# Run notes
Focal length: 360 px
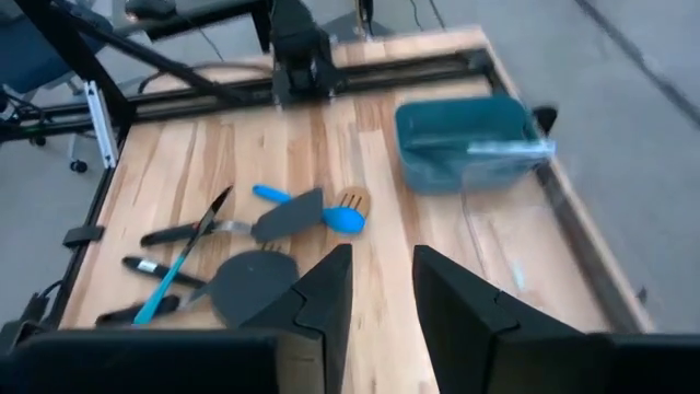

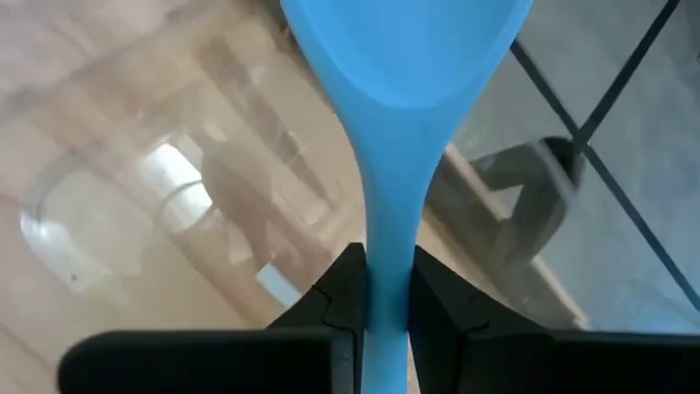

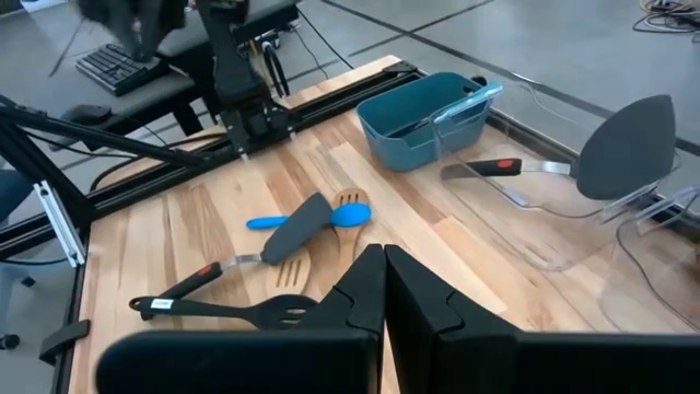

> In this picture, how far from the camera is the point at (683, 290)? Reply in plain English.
Approximately 0.372 metres.
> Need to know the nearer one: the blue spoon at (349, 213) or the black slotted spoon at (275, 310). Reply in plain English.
The black slotted spoon is the nearer one.
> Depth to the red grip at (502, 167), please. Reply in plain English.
Somewhere near 0.488 metres.
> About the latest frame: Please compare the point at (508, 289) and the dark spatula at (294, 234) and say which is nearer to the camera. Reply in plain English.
The point at (508, 289) is closest.
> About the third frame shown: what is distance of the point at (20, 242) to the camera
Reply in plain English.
0.639 metres or so.
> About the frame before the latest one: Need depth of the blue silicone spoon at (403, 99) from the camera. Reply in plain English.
Somewhere near 0.074 metres.
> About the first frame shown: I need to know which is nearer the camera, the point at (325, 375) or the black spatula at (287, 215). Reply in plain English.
The point at (325, 375), it seems.
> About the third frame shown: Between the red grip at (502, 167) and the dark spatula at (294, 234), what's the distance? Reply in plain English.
About 0.301 metres apart.
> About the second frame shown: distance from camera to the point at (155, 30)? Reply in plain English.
0.166 metres from the camera.
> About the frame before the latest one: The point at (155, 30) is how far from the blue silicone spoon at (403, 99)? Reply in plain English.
They're about 0.150 metres apart.
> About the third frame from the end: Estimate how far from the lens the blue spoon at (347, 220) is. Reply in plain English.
0.528 metres.
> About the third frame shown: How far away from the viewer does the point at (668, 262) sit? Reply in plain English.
Somewhere near 0.398 metres.
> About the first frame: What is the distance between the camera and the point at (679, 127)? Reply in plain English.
Roughly 1.725 metres from the viewpoint.
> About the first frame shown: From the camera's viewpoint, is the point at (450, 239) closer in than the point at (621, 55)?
Yes
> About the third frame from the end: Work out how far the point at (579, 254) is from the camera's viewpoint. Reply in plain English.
About 0.484 metres.
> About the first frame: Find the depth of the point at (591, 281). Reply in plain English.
About 0.463 metres from the camera.
